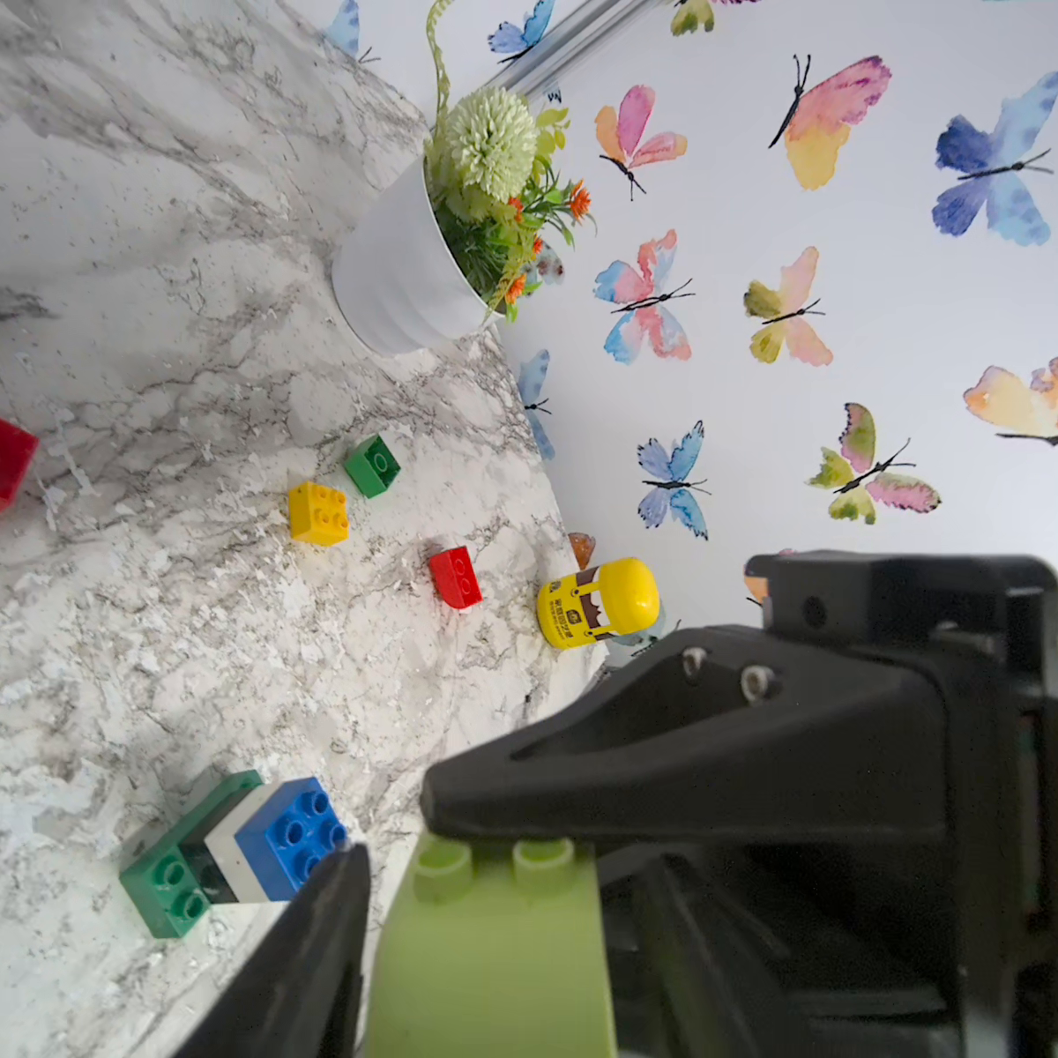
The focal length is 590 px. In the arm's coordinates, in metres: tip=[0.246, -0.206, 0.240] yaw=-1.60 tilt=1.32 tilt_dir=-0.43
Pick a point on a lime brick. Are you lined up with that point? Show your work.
Lime brick: pixel (495, 953)
Going straight down, the gripper lands at: (498, 875)
Gap right in the image ≈ -0.017 m
Gap up in the image ≈ -0.011 m
Image right, in the arm's axes = (cos(yaw), sin(yaw)) = (cos(-1.60), sin(-1.60)) = (-0.029, -1.000)
Image up, in the arm's axes = (-sin(yaw), cos(yaw)) = (1.000, -0.029)
Move = gap right × image right + gap up × image up = -0.017 × (-0.029, -1.000) + (-0.011) × (1.000, -0.029) = (-0.011, 0.017) m
New position = tip + move = (0.246, -0.206) + (-0.011, 0.017) = (0.235, -0.189) m
Length of the move = √((-0.011)² + 0.017²) = 0.02025 m
Lined up (within 0.02 m)? 0.02025 ≥ 0.02, so no
